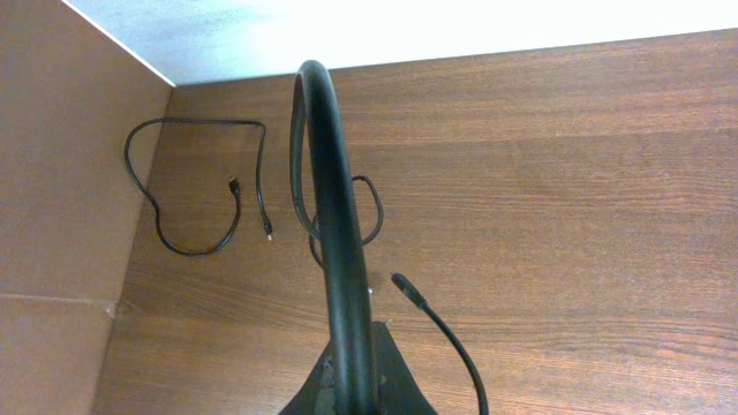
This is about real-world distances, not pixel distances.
From the point at [355, 340], how far is the point at [484, 229]? They're about 18.2 inches apart.
From the point at [248, 96], how far is the point at [364, 47]? They're about 9.1 inches apart.
From the point at [502, 213], how far is the point at [270, 196]? They're about 13.7 inches apart.
Quick one: depth of the point at [690, 218]? That's 17.4 inches.
Which one's further back, the point at [364, 47] or the point at [502, 213]? The point at [364, 47] is more distant.
